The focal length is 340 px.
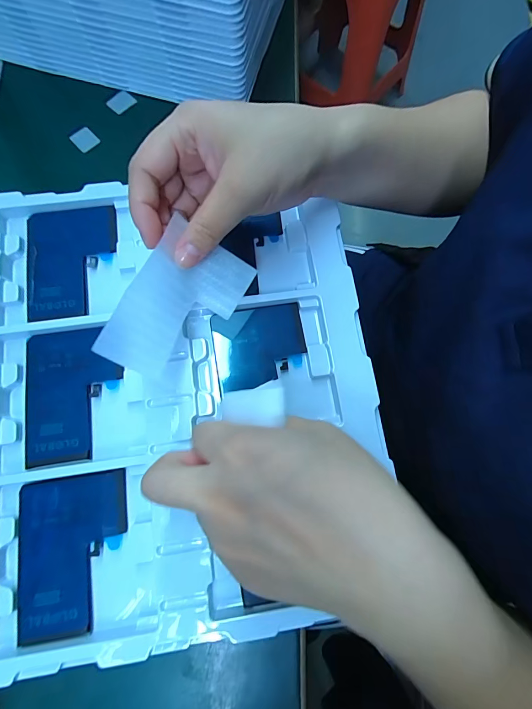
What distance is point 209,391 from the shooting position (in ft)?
0.80

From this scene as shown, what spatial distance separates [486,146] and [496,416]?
0.699 feet

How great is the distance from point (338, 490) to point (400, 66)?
4.561ft

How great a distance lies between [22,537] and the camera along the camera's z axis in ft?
0.70

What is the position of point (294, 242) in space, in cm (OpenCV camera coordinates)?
(2.2, -8.8, 26.9)

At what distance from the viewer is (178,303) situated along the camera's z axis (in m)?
0.21

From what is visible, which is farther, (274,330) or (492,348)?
(274,330)

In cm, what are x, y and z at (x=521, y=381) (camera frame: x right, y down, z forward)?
(13.4, 1.4, 17.8)

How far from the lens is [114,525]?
21.8cm

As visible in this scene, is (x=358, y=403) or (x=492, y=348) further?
(x=358, y=403)

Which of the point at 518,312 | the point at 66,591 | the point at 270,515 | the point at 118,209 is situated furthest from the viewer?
the point at 118,209

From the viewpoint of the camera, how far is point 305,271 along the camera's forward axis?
0.26m

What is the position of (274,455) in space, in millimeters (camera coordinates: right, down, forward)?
(4, 45, 152)

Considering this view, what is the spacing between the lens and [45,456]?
225mm

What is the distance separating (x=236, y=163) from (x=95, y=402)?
179 mm

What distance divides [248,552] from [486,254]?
21.1cm

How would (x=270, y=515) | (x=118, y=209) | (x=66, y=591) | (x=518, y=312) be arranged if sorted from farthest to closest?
(x=118, y=209) > (x=66, y=591) > (x=518, y=312) > (x=270, y=515)

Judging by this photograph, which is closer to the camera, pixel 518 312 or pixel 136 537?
pixel 518 312

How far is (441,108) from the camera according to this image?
0.26 metres

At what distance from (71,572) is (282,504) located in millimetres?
160

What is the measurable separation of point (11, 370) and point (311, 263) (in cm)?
23.0

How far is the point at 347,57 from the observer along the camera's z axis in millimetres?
942

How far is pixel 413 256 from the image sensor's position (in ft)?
1.42
